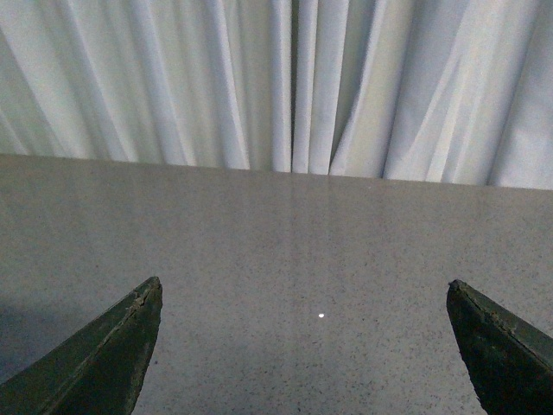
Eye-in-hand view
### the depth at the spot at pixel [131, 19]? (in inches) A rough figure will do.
23 in

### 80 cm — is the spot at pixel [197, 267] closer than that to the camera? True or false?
true

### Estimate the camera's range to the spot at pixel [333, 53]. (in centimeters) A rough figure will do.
53 cm

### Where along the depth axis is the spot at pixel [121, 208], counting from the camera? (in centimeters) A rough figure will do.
59 cm

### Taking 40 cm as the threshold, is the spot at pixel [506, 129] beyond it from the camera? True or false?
true

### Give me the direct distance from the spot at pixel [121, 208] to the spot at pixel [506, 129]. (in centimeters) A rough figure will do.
67 cm

